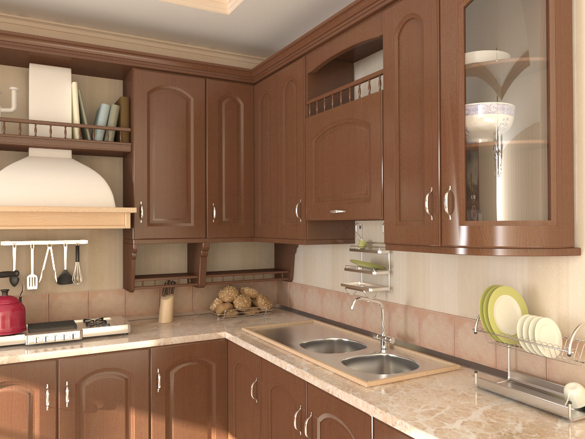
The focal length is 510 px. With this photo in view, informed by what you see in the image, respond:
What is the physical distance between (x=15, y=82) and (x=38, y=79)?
209 millimetres

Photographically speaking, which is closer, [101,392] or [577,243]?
[577,243]

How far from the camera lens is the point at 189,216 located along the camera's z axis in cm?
286

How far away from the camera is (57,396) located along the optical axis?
7.40ft

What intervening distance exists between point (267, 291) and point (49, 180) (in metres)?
1.53

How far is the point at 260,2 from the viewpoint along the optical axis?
8.28ft

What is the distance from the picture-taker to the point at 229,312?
301 cm

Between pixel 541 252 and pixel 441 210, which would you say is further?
pixel 441 210

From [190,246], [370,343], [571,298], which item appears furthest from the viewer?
[190,246]

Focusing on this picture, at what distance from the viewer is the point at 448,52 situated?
1.69 metres

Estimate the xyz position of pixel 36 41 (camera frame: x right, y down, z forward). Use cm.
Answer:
(-125, -87, 247)

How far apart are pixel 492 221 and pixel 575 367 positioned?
1.75 ft

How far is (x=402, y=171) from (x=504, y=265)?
0.50 meters

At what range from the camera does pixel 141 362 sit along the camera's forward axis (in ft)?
7.94

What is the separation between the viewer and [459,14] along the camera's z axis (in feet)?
5.43

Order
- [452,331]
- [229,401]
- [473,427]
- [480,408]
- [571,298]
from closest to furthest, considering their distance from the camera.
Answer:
[473,427], [480,408], [571,298], [452,331], [229,401]

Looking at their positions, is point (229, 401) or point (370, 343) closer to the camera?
point (370, 343)

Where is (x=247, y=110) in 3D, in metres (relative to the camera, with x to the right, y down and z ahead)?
(-0.27, -0.65, 3.02)

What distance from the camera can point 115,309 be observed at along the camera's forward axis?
2.93 metres

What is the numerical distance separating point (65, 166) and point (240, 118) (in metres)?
1.01

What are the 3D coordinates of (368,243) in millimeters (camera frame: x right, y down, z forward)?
(383, 123, 2561)

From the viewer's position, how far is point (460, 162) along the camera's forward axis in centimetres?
165

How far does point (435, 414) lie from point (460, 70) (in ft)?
3.54
